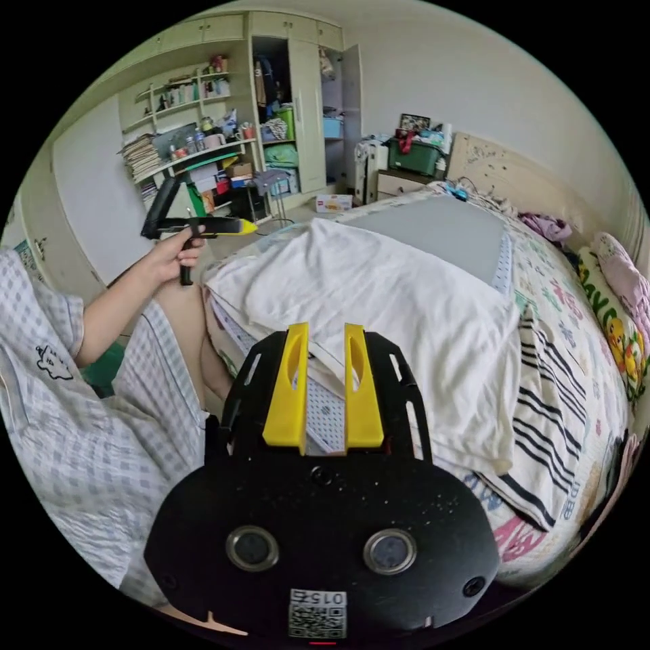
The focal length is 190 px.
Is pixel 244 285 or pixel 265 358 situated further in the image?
pixel 244 285

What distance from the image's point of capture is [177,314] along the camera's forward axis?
0.394m

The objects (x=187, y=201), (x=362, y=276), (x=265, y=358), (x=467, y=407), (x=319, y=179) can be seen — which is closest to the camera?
(x=265, y=358)

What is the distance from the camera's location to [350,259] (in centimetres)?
46.2

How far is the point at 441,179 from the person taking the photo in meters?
1.587

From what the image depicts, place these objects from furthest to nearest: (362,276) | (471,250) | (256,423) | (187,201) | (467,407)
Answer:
(187,201) → (471,250) → (362,276) → (467,407) → (256,423)

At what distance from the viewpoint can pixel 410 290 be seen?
1.263 feet

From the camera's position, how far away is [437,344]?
1.023ft

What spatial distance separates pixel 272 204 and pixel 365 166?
1.306m

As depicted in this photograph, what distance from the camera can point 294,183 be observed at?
232.7cm

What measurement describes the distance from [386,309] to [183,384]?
0.485m

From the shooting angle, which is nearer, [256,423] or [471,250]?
[256,423]

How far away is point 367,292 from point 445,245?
43.1 cm

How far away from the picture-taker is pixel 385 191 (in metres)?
1.846

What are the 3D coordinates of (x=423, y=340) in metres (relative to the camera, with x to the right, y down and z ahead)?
(0.177, 0.017, 0.318)

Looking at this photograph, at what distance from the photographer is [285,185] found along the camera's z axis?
2329mm

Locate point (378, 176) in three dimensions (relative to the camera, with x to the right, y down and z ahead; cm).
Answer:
(62.2, -179.7, 175.0)

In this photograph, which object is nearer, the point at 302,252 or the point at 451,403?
the point at 451,403

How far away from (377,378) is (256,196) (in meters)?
2.644

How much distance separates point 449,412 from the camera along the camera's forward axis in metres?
0.237

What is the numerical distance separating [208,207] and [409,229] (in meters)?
2.583

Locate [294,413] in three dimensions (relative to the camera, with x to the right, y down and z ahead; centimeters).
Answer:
(-1.2, 3.1, 6.8)

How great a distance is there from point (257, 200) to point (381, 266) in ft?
7.675
